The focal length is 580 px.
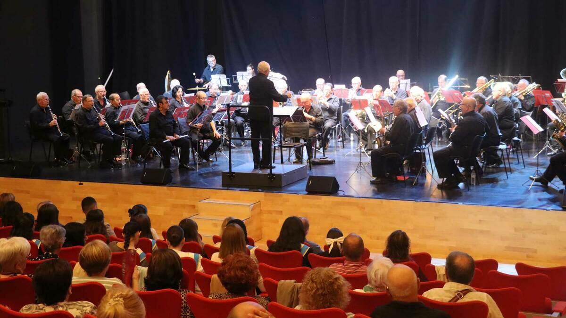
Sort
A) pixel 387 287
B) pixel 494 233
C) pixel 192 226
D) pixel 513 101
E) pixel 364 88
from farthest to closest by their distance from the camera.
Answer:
pixel 364 88, pixel 513 101, pixel 494 233, pixel 192 226, pixel 387 287

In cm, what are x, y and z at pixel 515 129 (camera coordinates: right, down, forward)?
(352, -44, 873)

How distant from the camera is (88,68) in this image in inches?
571

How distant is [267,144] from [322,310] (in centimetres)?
524

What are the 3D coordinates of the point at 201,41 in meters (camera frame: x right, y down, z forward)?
(-2.15, -3.09, 15.16)

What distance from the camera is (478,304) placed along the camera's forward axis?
2871mm

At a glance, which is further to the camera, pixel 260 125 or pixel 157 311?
pixel 260 125

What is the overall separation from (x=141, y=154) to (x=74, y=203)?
1976mm

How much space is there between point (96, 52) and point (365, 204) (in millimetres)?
10403

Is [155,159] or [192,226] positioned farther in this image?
[155,159]

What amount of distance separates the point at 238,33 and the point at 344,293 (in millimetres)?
13099

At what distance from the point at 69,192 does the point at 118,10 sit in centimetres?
796

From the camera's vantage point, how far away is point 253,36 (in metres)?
15.3

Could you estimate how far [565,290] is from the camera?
12.8ft

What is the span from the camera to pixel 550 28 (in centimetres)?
1209

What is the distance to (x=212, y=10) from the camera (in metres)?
15.2

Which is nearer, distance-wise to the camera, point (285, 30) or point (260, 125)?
point (260, 125)

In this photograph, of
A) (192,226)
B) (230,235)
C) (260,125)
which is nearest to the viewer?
(230,235)

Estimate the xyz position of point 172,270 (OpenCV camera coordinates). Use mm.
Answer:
(-635, 645, 3330)

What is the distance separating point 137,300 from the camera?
2436mm

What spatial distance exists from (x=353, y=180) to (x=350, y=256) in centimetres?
417

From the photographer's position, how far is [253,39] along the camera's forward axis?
15.3 meters

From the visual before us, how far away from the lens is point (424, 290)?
11.5ft
